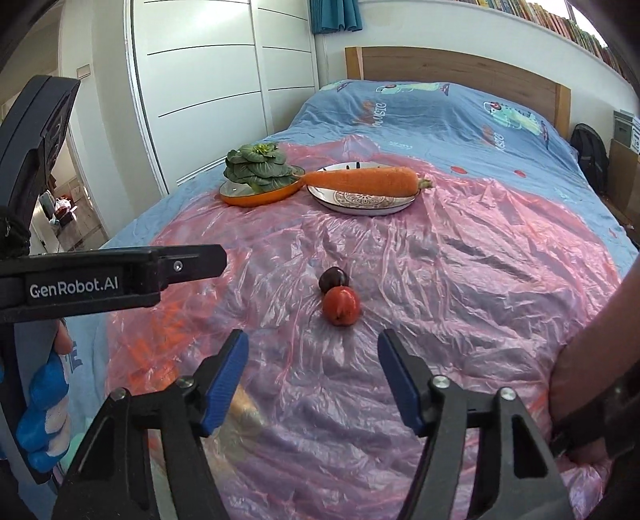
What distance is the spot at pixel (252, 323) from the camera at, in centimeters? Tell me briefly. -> Around 21.6 cm.
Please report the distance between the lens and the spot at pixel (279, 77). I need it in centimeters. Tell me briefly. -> Maybe 114.2 cm.
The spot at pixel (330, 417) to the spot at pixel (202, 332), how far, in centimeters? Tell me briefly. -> That's roughly 14.0 cm.
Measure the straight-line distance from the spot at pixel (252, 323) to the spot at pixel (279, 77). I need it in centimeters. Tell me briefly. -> About 152.2 cm apart.
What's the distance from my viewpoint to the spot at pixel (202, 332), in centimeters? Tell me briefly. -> Roughly 21.2 cm from the viewpoint.
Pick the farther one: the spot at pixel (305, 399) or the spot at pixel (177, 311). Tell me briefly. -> The spot at pixel (177, 311) is further.
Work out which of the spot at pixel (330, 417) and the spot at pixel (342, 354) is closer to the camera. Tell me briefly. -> The spot at pixel (330, 417), I think.
